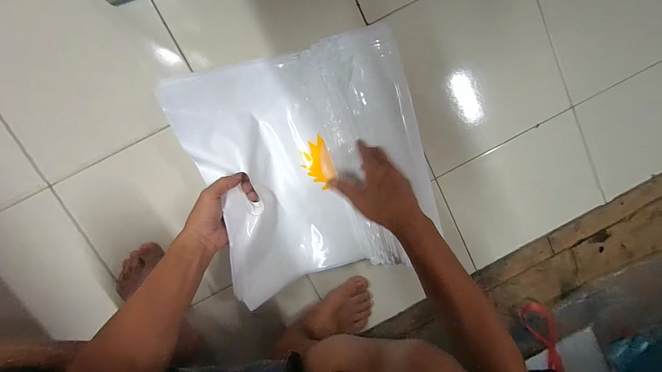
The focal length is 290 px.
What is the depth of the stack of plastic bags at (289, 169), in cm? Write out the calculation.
Edges: (178, 142), (405, 78)
Actual span ≈ 38.1 cm
Apparent span = √((405 − 178)² + (142 − 78)²) = 236 px
Depth = focal length × actual span ÷ apparent span = 290 × 38.1 ÷ 236 = 46.8 cm
